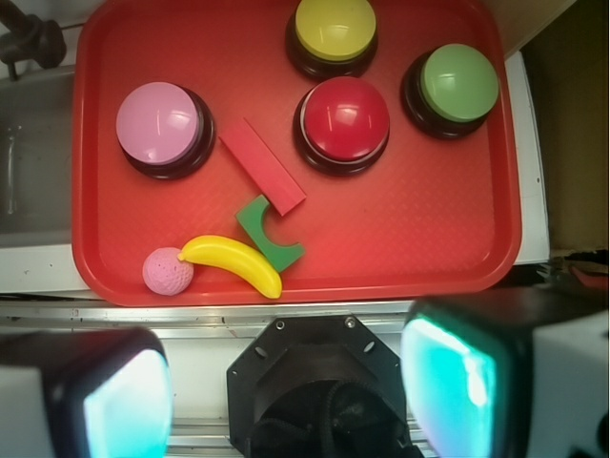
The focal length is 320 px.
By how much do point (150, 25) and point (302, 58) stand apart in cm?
15.5

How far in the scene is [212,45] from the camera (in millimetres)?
291

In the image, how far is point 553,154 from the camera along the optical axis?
0.290m

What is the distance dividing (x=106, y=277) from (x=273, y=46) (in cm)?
26.3

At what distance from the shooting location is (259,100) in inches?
11.41

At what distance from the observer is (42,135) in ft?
0.929

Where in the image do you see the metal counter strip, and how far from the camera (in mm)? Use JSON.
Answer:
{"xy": [219, 313], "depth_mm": 276}

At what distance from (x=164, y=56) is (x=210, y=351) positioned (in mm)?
277

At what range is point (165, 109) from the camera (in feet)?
0.826

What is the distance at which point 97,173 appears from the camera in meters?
0.282

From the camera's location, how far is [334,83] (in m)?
0.260

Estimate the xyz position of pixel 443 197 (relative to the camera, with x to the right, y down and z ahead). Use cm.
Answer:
(14.5, -3.4, 29.3)

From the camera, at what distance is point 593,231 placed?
26.1cm

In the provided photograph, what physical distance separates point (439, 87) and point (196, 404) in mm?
352

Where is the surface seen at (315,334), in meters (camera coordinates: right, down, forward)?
(0.021, 0.084, 0.261)
